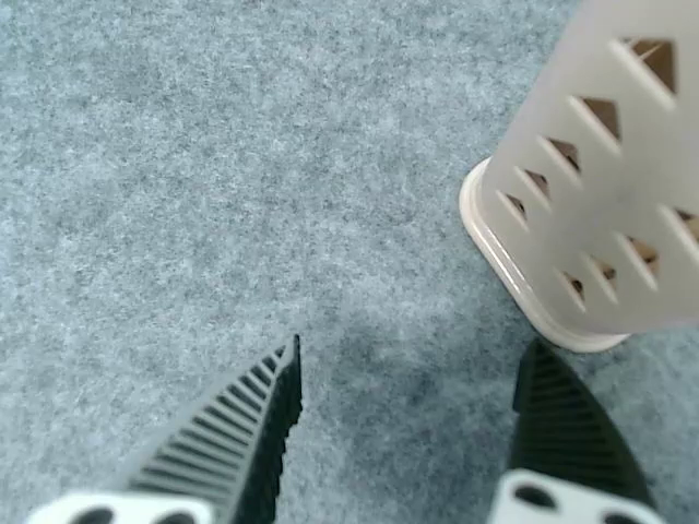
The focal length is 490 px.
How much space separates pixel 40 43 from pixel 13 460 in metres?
0.130

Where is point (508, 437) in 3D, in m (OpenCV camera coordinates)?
(0.044, 0.047, 0.136)

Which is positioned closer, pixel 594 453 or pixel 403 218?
pixel 594 453

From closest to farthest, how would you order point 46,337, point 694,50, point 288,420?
point 694,50 < point 288,420 < point 46,337

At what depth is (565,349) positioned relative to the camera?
141 mm

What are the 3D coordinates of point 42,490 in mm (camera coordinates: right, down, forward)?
(-82, 61, 132)

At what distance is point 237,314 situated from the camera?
142mm

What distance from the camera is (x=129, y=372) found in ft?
0.456

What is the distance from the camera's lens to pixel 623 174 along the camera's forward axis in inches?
3.39

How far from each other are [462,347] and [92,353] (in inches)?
4.14

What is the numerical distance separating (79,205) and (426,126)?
0.358ft

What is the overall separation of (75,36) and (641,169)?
170mm

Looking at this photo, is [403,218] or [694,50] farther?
[403,218]

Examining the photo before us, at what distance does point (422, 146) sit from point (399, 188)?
0.016 metres

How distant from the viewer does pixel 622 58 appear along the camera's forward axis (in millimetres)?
74

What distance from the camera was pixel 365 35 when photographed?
0.531 feet

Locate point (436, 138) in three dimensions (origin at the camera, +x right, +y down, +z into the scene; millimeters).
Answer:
(27, -40, 154)

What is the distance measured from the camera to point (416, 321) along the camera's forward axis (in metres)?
0.142

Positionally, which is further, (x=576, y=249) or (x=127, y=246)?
(x=127, y=246)

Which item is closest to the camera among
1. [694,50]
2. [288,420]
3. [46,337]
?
[694,50]

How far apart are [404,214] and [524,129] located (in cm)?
5.0

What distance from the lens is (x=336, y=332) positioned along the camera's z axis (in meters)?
0.142

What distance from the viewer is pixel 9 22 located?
0.164m
